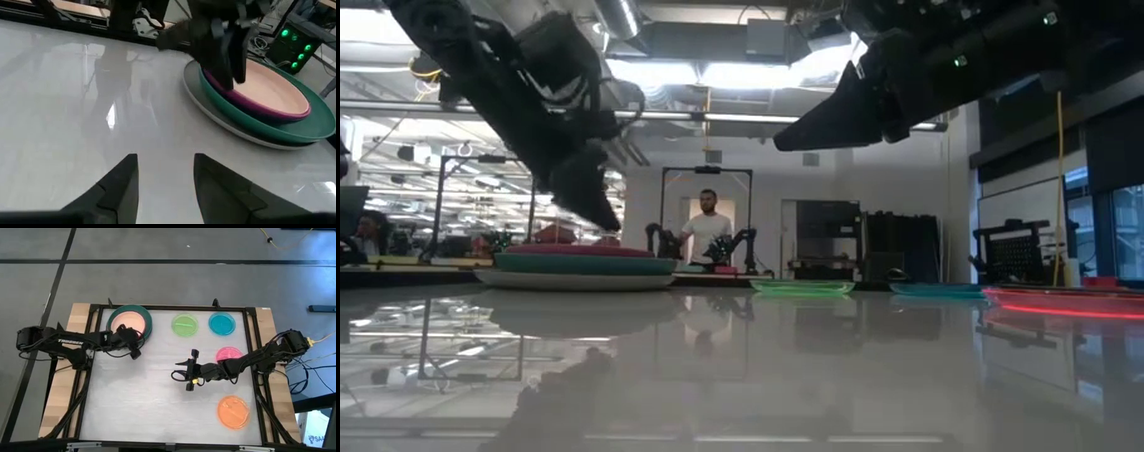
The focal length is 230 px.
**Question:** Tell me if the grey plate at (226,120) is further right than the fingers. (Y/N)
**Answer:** Y

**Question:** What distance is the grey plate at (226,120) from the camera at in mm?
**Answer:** 357 millimeters

